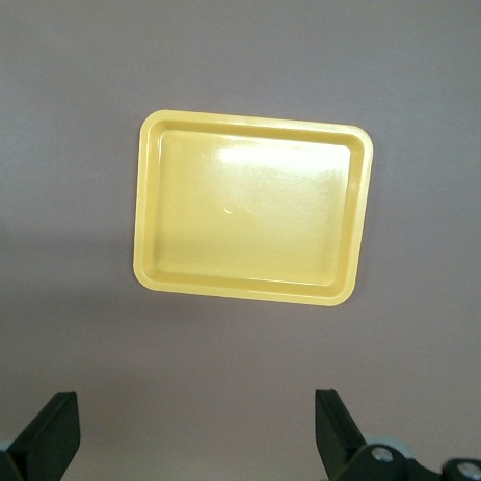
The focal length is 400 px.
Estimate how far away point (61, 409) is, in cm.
13.4
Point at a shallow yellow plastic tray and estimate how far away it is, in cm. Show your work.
Location: (249, 205)
Edges: (137, 198), (363, 217)
Size in pixels = √((363 - 137)² + (217 - 198)²) = 227 px
Actual size ≈ 33.3 cm
Distance from the camera = focal length · actual size / size in pixels = 400 · 33.3 / 227 = 58.7 cm
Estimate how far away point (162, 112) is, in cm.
57.0
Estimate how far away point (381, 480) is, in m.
0.094
